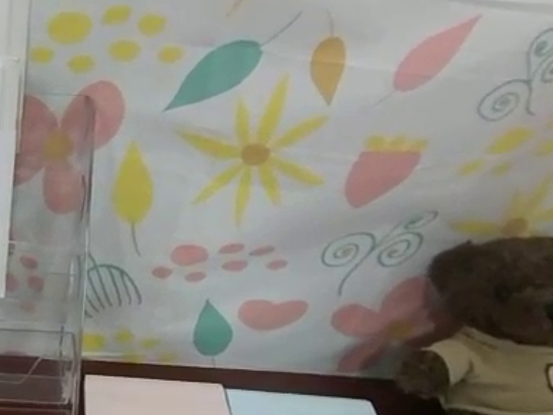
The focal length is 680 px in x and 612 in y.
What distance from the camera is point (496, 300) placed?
2.348 feet

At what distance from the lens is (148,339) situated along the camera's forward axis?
29.35 inches

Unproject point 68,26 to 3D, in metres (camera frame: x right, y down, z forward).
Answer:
(-0.164, -0.168, 0.556)

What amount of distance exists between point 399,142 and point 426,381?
0.859ft

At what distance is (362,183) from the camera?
25.87 inches

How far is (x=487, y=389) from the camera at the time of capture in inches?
29.21

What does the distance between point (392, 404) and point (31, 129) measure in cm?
48.1

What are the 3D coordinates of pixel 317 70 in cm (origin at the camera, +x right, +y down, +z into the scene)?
(2.7, -11.9, 60.1)

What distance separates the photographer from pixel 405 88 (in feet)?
1.988

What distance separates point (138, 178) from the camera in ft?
2.100

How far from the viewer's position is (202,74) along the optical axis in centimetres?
59.8

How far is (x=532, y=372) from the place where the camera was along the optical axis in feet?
2.425

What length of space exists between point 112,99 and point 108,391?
330 mm

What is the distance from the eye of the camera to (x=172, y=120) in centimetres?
61.5

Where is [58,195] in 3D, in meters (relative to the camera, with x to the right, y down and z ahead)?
(-0.202, -0.017, 0.645)
